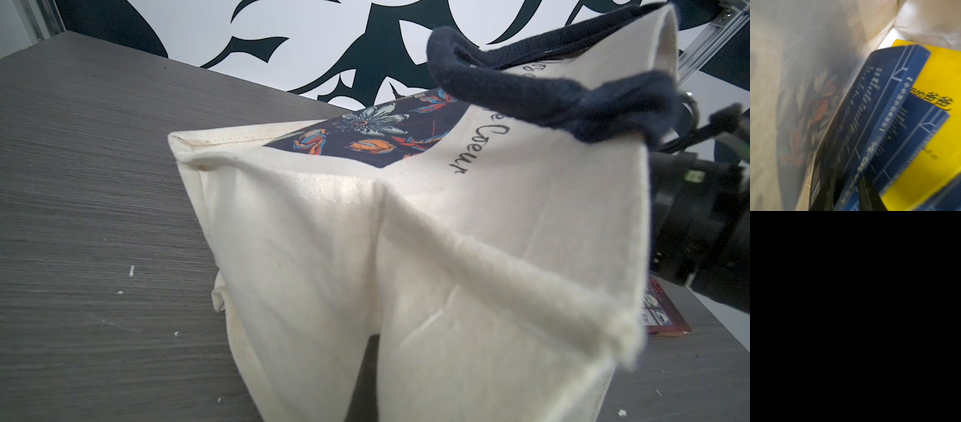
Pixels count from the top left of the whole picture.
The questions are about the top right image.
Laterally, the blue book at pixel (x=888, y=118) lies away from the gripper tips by 26 millimeters to the right.
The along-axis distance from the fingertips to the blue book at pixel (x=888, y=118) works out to 8 millimeters.
